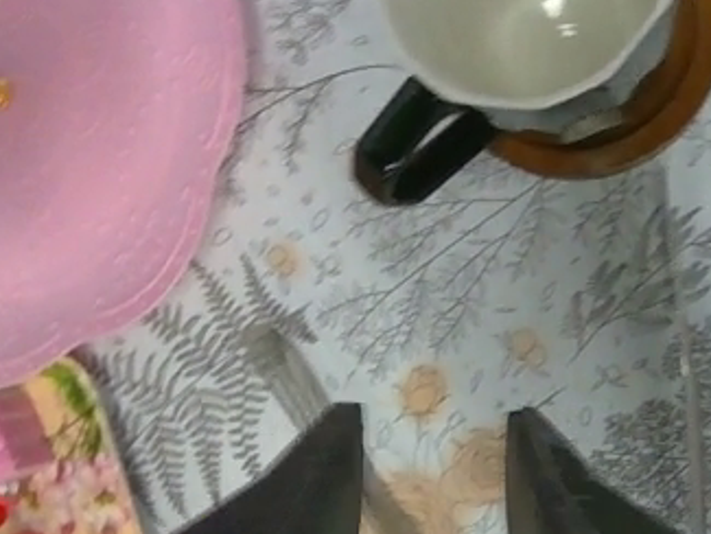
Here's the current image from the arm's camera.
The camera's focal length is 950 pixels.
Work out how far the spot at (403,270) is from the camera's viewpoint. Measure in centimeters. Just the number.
38.3

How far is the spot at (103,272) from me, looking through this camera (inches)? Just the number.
16.6

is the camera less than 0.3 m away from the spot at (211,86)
Nope.

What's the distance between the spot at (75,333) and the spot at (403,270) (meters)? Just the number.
0.145

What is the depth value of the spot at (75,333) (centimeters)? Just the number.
41.4

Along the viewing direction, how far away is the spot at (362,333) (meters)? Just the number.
0.389

